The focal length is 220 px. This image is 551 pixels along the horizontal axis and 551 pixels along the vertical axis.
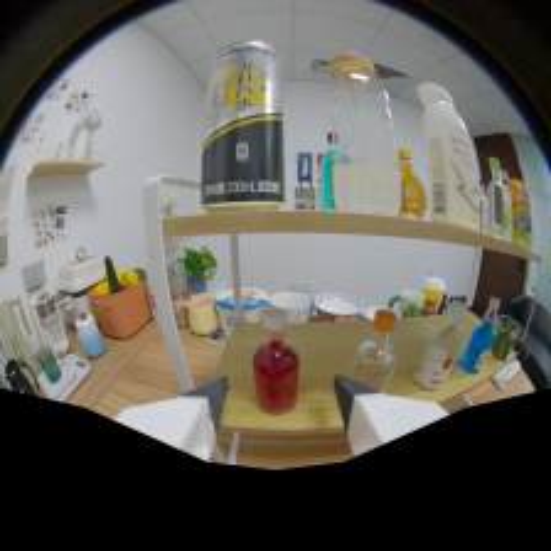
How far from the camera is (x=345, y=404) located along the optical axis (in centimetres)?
10.2

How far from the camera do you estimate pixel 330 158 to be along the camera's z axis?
0.605 ft

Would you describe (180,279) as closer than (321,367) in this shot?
No

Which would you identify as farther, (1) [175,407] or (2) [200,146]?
(2) [200,146]

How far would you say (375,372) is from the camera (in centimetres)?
14.3

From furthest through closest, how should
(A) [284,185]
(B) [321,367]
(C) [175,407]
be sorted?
(B) [321,367] → (A) [284,185] → (C) [175,407]

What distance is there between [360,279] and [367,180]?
2.019 metres

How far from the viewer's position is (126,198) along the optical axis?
89.6 cm

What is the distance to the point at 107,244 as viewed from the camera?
79.0 centimetres

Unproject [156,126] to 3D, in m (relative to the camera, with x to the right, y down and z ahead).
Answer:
(-0.798, -1.006, 0.985)

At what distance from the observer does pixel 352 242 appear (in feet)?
6.177

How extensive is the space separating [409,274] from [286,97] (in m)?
2.190

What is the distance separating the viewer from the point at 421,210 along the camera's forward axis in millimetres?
215

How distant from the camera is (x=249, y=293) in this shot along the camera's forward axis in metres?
0.597

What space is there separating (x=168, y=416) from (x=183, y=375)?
0.070m

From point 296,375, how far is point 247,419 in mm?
65

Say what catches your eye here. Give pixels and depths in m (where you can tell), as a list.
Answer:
- white jug (448, 148)
- top shelf (333, 225): 0.101 m
- clear jar (357, 153)
- blue bottle (480, 345)
- yellow bottle (412, 185): 0.207 m
- orange pot (119, 308): 0.473 m

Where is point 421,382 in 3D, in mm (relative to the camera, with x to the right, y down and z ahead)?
(157, 114, 169)
